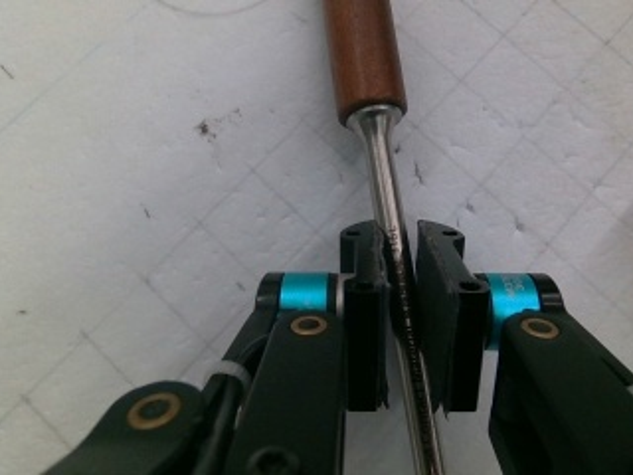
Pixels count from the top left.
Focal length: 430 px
For this image, is the camera closer to the metal spoon located at (x=386, y=169) or not, when compared with point (x=279, y=214)? Reply YES or NO.
YES.
How much distance separates the camera from point (x=537, y=270) in inches? Number only.
4.3
Depth reading at point (x=95, y=394) in inches? Number only.
4.4
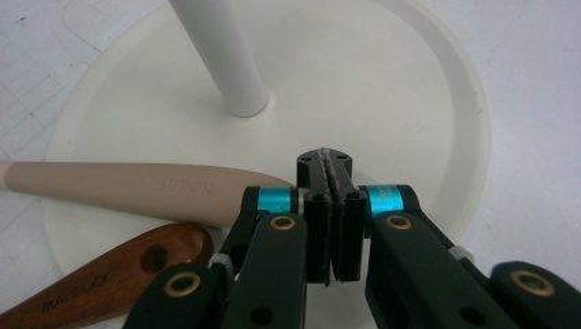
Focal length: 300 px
For this image, is the camera closer to the spoon handle located at (x=103, y=281) or not, when compared with point (x=417, y=47)? Reply YES or NO.
YES.
How much distance separates the camera from the ladle handle located at (x=137, y=188) in inches? Number only.
4.5
Depth reading at point (x=44, y=163) in inches? Number only.
5.2
